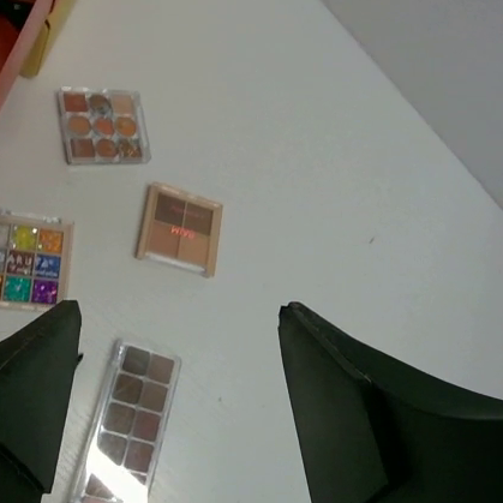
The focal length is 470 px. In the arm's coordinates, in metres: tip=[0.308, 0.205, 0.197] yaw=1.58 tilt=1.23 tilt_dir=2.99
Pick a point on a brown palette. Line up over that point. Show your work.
Brown palette: pixel (103, 126)
Going straight down, the gripper lands at: (58, 364)
Offset right in the picture: about 0.020 m
Offset up in the picture: about 0.195 m
Picture right, in the arm's axes = (cos(yaw), sin(yaw)) = (cos(1.58), sin(1.58)) = (-0.009, 1.000)
Picture up, in the arm's axes = (-sin(yaw), cos(yaw)) = (-1.000, -0.009)
Move = offset right * picture right + offset up * picture up = 0.020 * (-0.009, 1.000) + 0.195 * (-1.000, -0.009) = (-0.195, 0.018) m
Goal = tip + move = (0.308, 0.205) + (-0.195, 0.018) = (0.113, 0.223) m
Length of the move = sqrt((-0.195)^2 + 0.018^2) = 0.196 m
Lined up before moving (within 0.02 m)? 0.196 >= 0.02, so no
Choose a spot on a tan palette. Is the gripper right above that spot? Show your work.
Tan palette: pixel (179, 229)
Going straight down, the gripper lands at: (58, 364)
Offset right in the picture: about 0.091 m
Offset up in the picture: about 0.113 m
Picture right, in the arm's axes = (cos(yaw), sin(yaw)) = (cos(1.58), sin(1.58)) = (-0.009, 1.000)
Picture up, in the arm's axes = (-sin(yaw), cos(yaw)) = (-1.000, -0.009)
Move = offset right * picture right + offset up * picture up = 0.091 * (-0.009, 1.000) + 0.113 * (-1.000, -0.009) = (-0.114, 0.090) m
Goal = tip + move = (0.308, 0.205) + (-0.114, 0.090) = (0.194, 0.295) m
Length of the move = sqrt((-0.114)^2 + 0.090^2) = 0.145 m
Lined up (within 0.02 m)? 0.145 >= 0.02, so no
